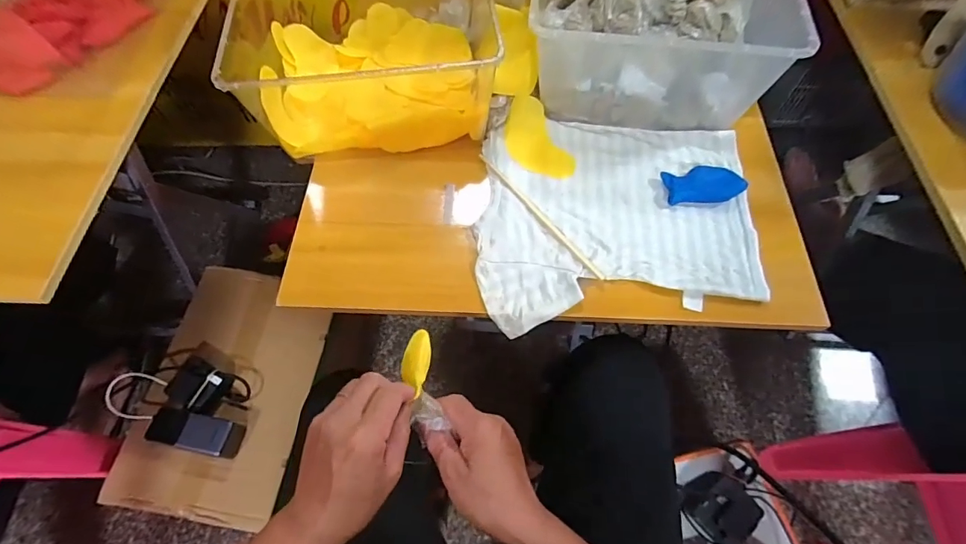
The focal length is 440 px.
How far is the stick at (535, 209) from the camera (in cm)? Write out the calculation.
Opposite edges: (481, 158), (604, 279)
Real span ≈ 20.7 cm
Span in the image = √((604 - 481)² + (279 - 158)²) = 173 px
Depth = focal length × real span / span in the image = 440 × 20.7 / 173 = 52.6 cm
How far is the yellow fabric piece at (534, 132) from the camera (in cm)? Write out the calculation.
Opposite edges: (515, 96), (564, 178)
Real span ≈ 12.6 cm
Span in the image = √((564 - 515)² + (178 - 96)²) = 96 px
Depth = focal length × real span / span in the image = 440 × 12.6 / 96 = 57.8 cm
